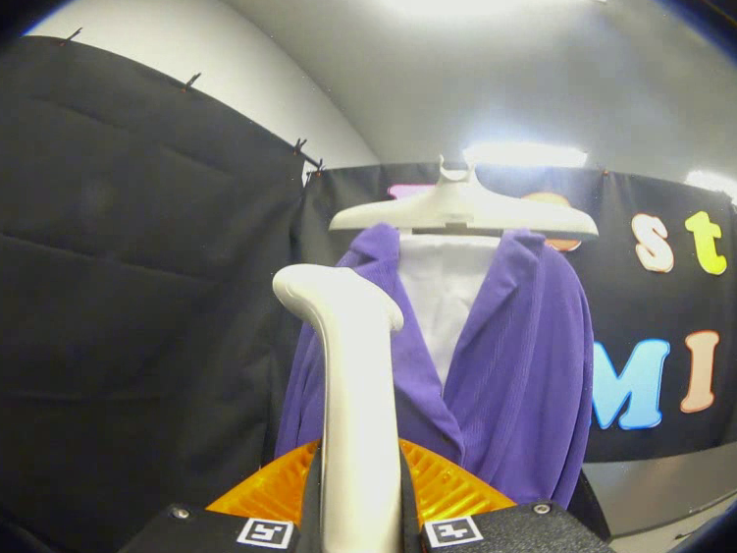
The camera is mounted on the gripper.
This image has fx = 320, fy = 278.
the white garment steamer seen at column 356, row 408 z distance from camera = 12 centimeters.
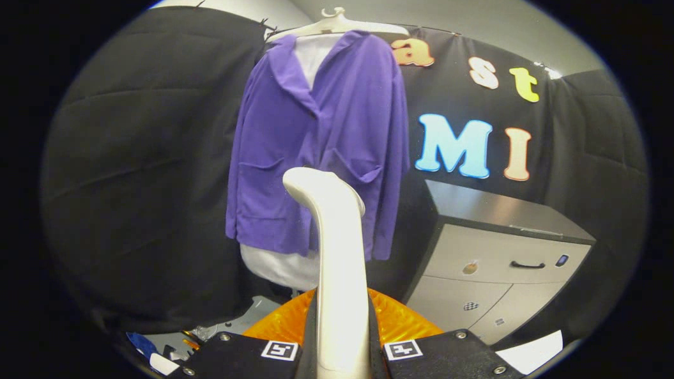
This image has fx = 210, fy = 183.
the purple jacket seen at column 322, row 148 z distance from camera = 38 centimeters.
